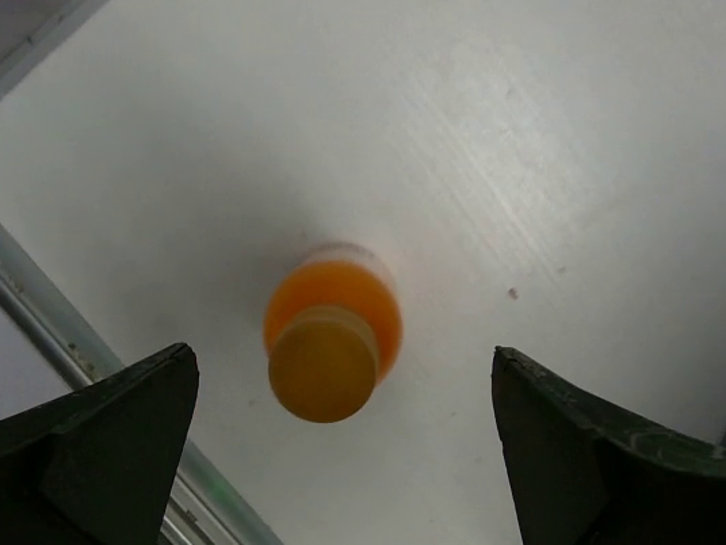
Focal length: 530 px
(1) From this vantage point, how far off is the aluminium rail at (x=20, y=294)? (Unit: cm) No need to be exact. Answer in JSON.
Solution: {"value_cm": 31}
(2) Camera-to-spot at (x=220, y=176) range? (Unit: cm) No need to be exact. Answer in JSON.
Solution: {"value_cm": 29}
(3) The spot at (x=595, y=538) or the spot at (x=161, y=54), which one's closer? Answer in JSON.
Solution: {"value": "spot at (x=595, y=538)"}
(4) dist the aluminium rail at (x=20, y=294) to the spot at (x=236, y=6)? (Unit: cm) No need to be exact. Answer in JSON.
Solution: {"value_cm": 20}
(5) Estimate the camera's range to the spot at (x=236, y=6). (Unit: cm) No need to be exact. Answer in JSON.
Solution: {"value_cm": 27}
